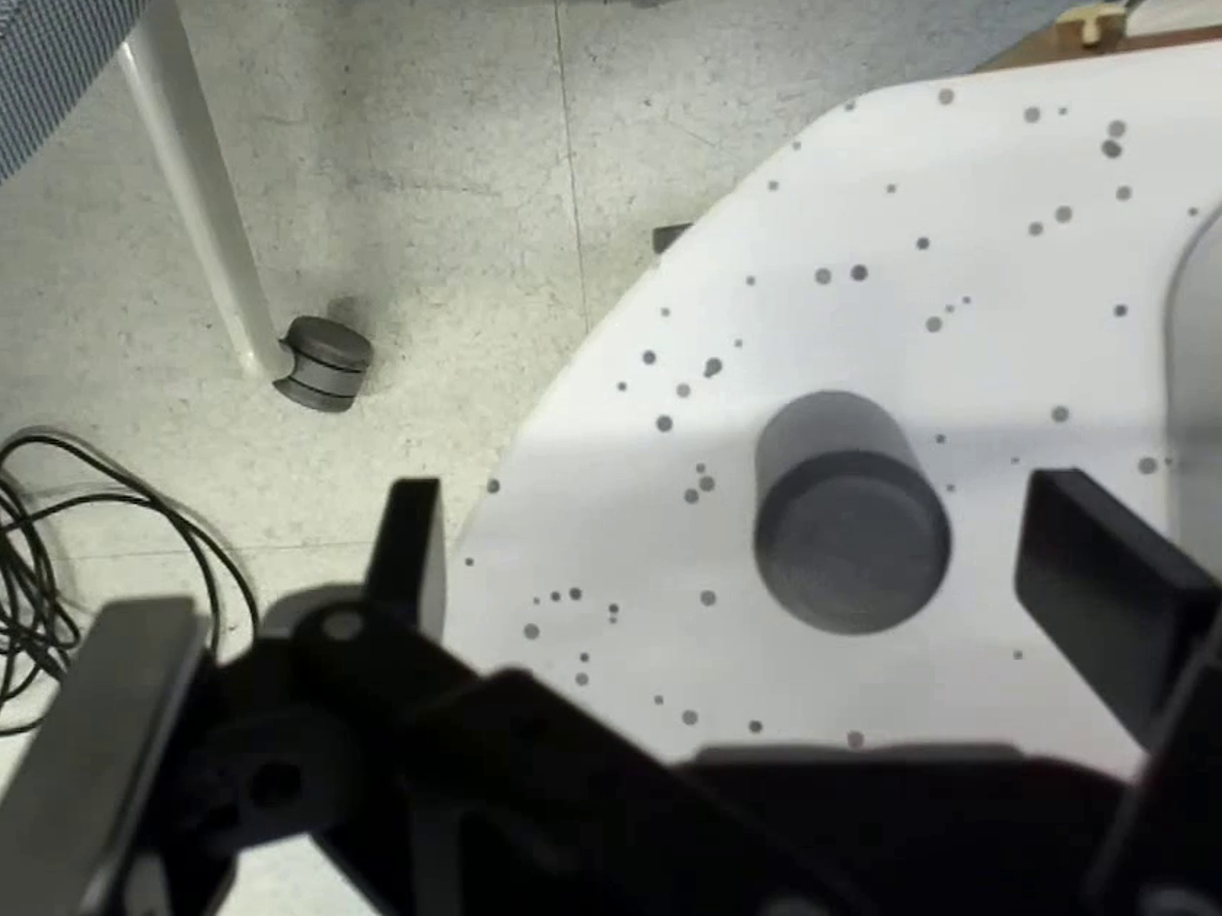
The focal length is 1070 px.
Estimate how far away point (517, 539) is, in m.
0.21
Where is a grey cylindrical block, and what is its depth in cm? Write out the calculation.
Pixel: (851, 513)
Opposite edges: (758, 513), (944, 513)
Span in pixels = 944 − 758 = 186 px
True span ≈ 2.3 cm
Depth = focal length × true span / span in pixels = 1070 × 2.3 / 186 = 13.2 cm
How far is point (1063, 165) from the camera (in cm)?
17.8
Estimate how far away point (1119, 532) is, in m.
0.14
